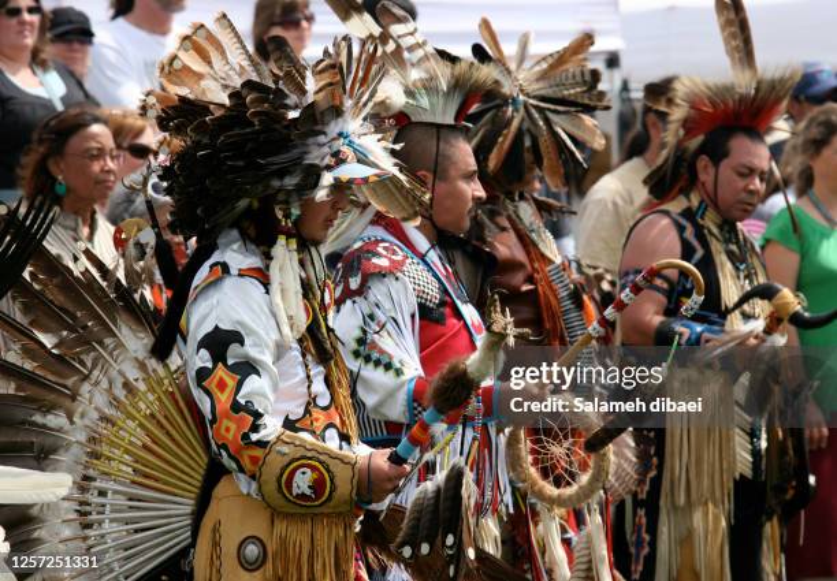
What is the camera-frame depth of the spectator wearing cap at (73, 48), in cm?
1403.5
